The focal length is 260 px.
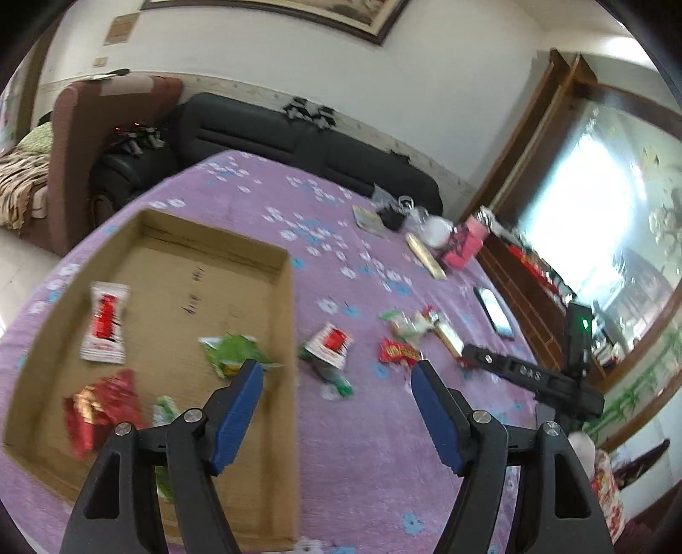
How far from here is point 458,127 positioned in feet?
4.821

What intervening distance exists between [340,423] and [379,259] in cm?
34.0

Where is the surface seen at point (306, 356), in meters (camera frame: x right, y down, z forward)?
(-0.030, 0.062, 0.252)

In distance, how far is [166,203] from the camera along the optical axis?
31.9 centimetres

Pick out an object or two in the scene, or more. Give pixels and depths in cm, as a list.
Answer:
- cardboard box [281,273]: 31.0 cm

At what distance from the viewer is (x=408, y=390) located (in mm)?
280

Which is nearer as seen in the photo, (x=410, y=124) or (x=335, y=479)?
(x=335, y=479)

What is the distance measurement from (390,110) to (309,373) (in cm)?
179.3

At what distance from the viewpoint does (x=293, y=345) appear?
8.33 inches

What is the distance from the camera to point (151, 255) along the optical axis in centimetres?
24.5

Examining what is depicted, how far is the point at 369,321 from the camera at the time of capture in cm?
34.5

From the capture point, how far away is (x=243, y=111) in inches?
46.63

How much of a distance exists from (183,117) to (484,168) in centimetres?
216.0

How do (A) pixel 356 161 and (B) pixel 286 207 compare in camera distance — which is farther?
(A) pixel 356 161

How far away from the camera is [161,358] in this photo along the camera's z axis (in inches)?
6.90

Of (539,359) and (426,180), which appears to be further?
(426,180)

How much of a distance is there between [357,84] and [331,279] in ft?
5.322

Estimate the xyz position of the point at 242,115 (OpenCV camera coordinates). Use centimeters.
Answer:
(-54.7, -103.3, 118.5)
